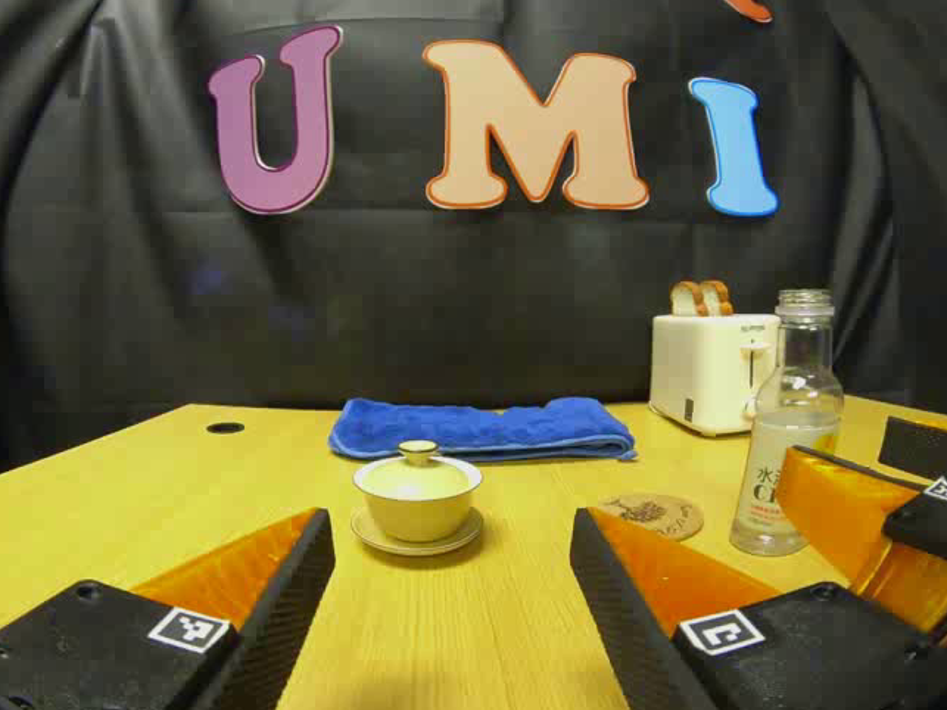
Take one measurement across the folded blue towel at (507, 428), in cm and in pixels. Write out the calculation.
True size ≈ 34.0 cm
Endpoints: (331, 430), (628, 428)
Apparent size = √((628 − 331)² + (430 − 428)²) = 297 px
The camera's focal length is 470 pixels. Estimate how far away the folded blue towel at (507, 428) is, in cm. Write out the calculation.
Distance from the camera = focal length × true size / apparent size = 470 × 34.0 / 297 = 53.8 cm
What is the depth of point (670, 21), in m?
0.670
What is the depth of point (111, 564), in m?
0.216
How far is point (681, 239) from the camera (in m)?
0.698
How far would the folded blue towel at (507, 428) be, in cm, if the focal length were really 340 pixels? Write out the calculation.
Distance from the camera = focal length × true size / apparent size = 340 × 34.0 / 297 = 38.9 cm
